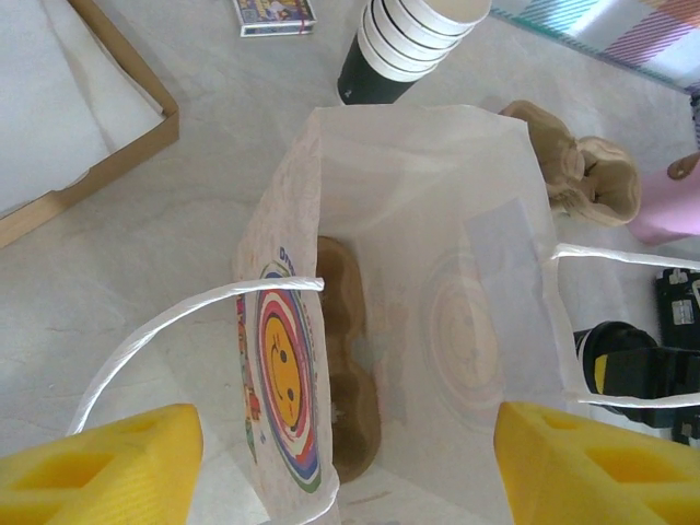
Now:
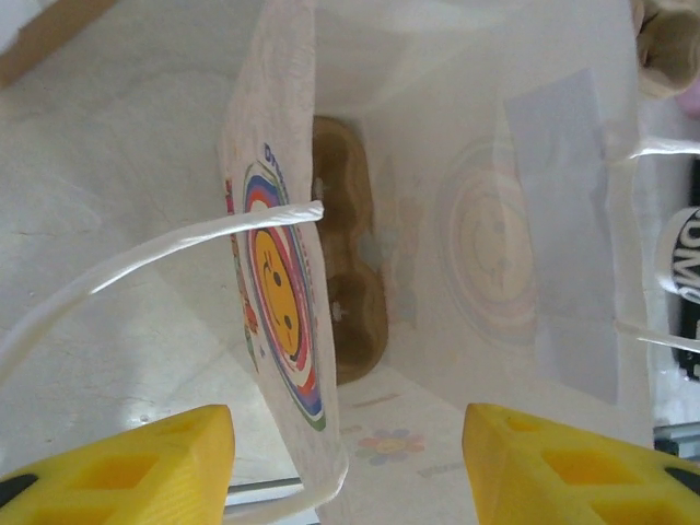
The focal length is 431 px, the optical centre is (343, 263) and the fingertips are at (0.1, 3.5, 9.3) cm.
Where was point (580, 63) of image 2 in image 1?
[512, 194]
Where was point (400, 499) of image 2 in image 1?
out of view
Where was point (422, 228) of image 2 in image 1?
[408, 328]
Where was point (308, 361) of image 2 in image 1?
[307, 424]
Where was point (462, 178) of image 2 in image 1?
[437, 283]
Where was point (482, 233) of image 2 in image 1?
[456, 328]
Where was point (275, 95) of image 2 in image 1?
[291, 211]
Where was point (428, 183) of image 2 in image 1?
[411, 289]
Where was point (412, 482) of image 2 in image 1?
out of view
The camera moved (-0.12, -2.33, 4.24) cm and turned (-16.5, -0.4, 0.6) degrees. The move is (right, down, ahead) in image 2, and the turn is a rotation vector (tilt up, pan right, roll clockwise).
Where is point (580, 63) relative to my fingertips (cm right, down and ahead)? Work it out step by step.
In image 1: (512, 194)
Lens distortion: small
With the camera's turn undone = (512, 194) rotated by (16.5, 0.4, -0.6) degrees = (530, 54)
Shift in x = 530 − 580 = -50 px
Pixels from centre = 530 − 343 = 187 px
Depth = (focal length × move right − pixels from centre × move ahead) ÷ shift = (431 × (-0.12) − 187 × 4.24) ÷ (-50) = (-51.72 − 792.88) ÷ (-50) = -844.6 ÷ (-50) = 16.9 cm
Right of the camera ≈ 9.4 cm
Down from the camera ≈ -8.0 cm
From the fingertips = (right, down, depth) − fingertips = (9.4, -8.0, 16.9) − (0.1, 3.5, 9.3) = (9.3, -11.5, 7.6) cm
Is that point where the fingertips would close? no
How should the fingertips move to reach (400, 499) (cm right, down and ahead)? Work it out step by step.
In image 1: out of view, so can't triangulate
Depth ≈ 20.2 cm
Right of the camera = (x − centre x) × depth ÷ focal length = (400 − 343) × 20.2 ÷ 431 = 2.7 cm
Down from the camera = (y − centre y) × depth ÷ focal length = (499 − 263) × 20.2 ÷ 431 = 11.1 cm
From the fingertips = (right, down, depth) − fingertips = (2.7, 11.1, 20.2) − (0.1, 3.5, 9.3) = (2.6, 7.6, 10.9) cm
Is that point where the fingertips would close? no
